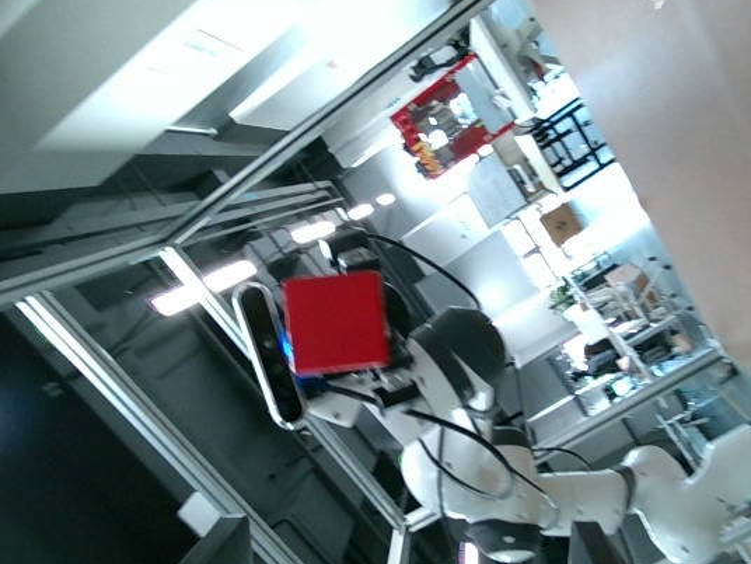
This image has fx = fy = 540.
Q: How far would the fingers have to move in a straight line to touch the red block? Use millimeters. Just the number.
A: 169
